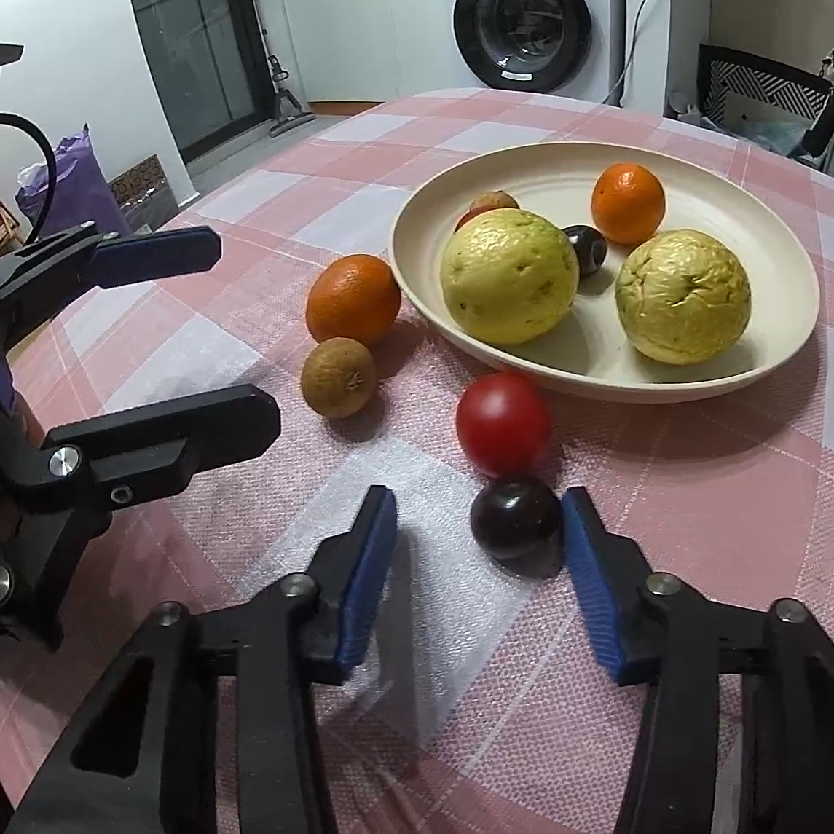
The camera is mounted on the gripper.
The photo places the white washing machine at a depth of 98 centimetres.
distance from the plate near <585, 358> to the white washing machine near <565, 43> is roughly 130 centimetres
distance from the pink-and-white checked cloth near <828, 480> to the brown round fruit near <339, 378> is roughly 18 centimetres
